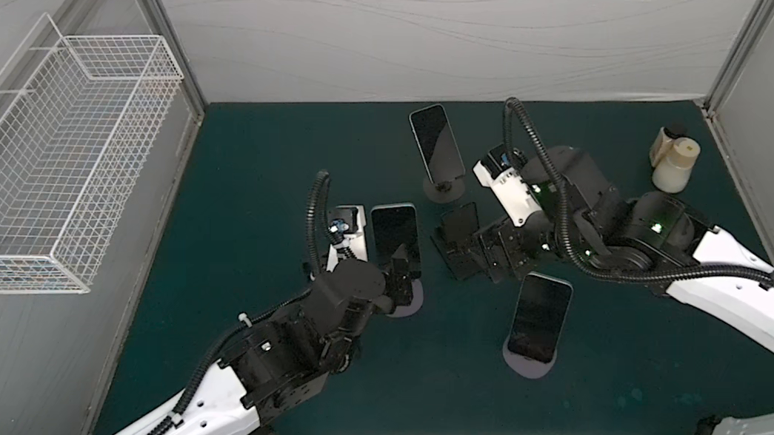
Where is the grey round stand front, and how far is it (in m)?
(534, 368), 0.854 m
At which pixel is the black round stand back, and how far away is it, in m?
(438, 191), 1.101 m
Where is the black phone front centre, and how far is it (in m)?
(542, 327), 0.786 m
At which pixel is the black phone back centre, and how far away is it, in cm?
(435, 132), 103.9 cm
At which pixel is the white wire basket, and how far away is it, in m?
(29, 187), 0.696 m
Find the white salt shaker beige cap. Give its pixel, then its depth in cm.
(672, 175), 106.3 cm
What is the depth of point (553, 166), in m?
0.51
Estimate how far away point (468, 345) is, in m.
0.90
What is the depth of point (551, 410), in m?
0.84
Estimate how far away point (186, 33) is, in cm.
111.6
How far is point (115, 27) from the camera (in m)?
0.96
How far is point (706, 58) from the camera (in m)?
1.19
